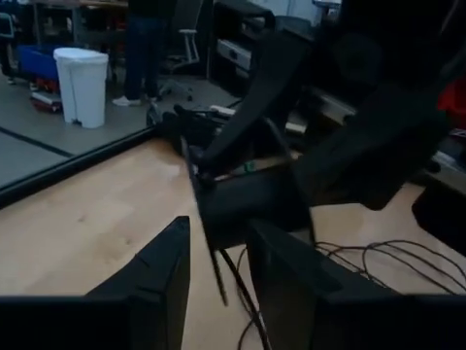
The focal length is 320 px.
**Question:** How much distance separates the camera from the white bin?
**Answer:** Maybe 2.40m.

**Question:** width of the white bin?
**Answer:** The white bin: about 0.36m.

**Question:** What would the white bin measure tip to tip?
**Answer:** About 0.60m, I think.

